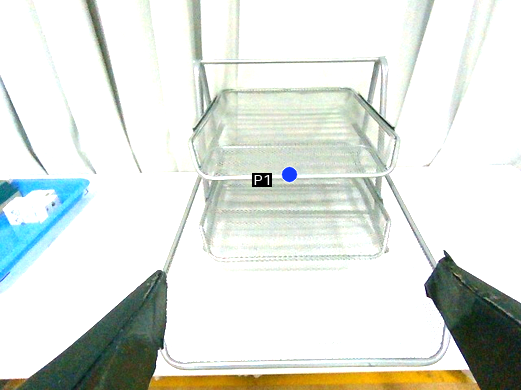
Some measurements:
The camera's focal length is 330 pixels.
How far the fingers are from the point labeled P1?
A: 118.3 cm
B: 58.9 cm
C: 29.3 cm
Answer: C
